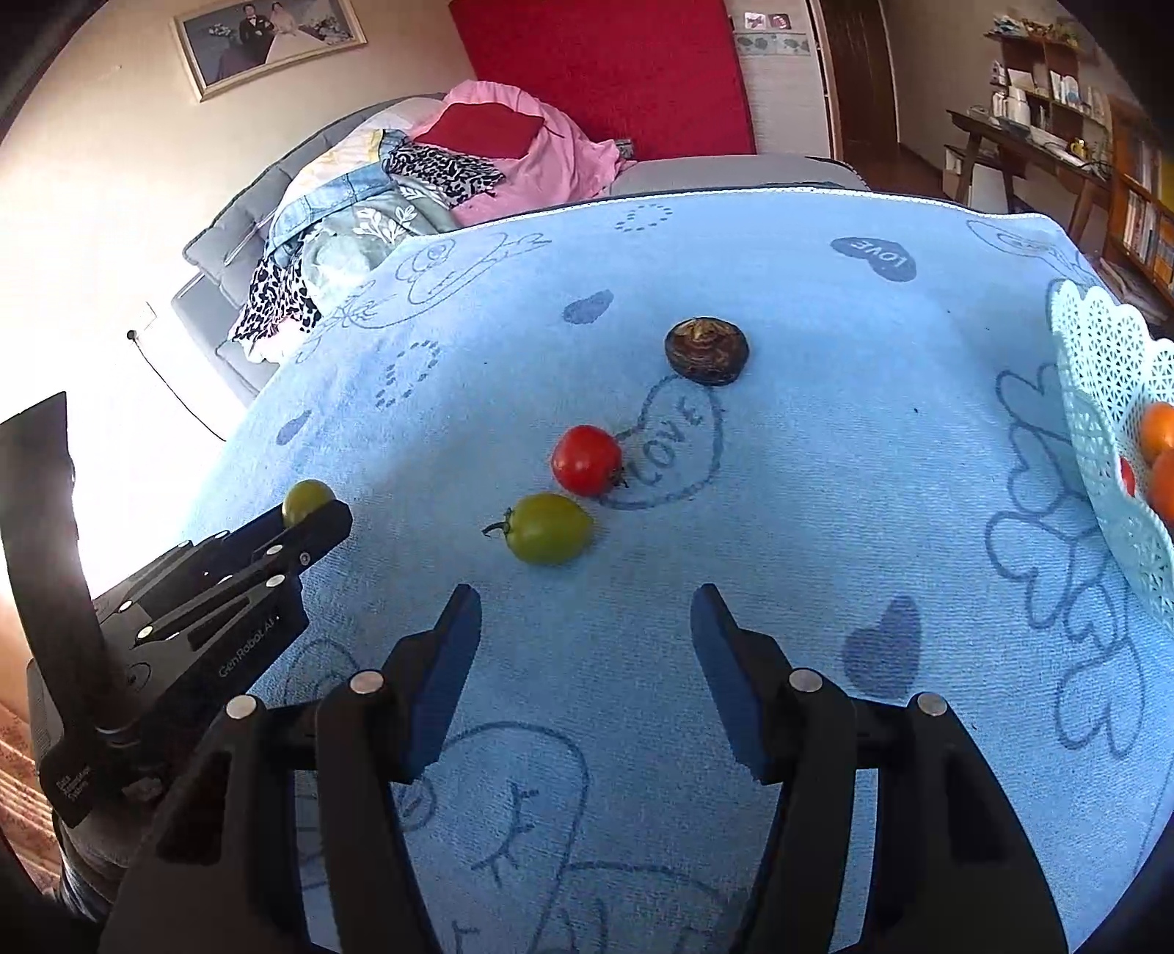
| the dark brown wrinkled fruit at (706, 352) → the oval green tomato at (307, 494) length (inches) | 7.7 |
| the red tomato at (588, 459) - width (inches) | 1.1 |
